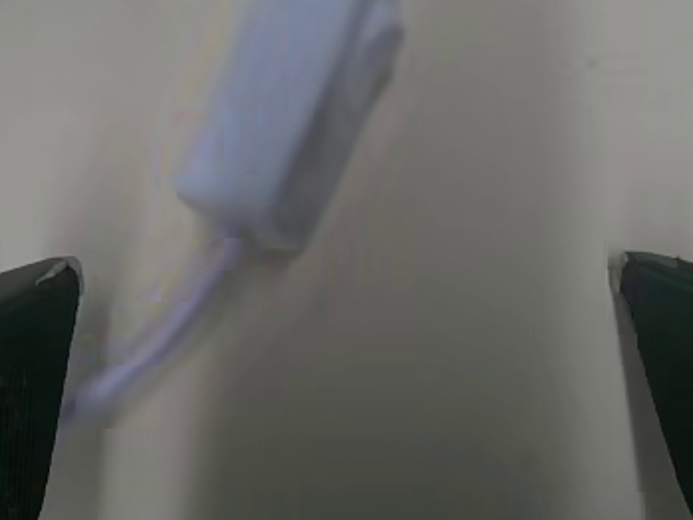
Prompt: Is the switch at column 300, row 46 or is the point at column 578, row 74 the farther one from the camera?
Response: point at column 578, row 74

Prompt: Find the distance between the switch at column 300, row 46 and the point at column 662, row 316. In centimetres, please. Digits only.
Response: 5.1

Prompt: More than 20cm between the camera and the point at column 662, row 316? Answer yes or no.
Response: No

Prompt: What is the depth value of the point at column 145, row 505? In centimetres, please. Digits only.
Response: 10.7

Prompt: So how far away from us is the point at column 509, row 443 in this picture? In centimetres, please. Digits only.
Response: 10.8

